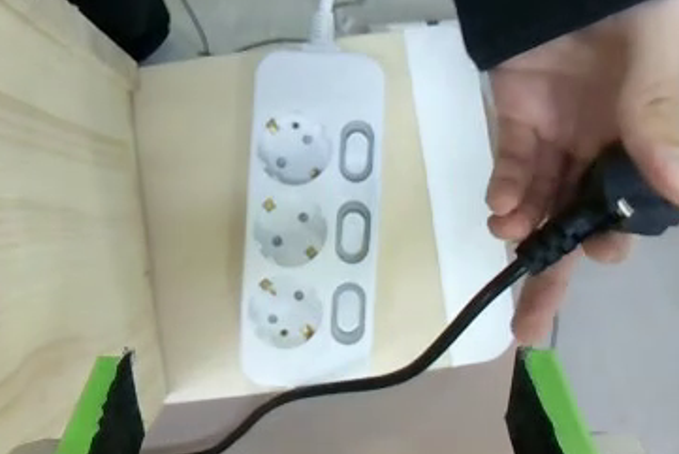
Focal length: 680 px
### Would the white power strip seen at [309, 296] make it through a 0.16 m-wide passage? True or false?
true

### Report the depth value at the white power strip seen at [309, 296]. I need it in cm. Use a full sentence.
The white power strip seen at [309, 296] appears at a camera distance of 34.6 cm.

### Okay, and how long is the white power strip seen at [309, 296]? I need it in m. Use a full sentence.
At full length, the white power strip seen at [309, 296] measures close to 0.175 m.

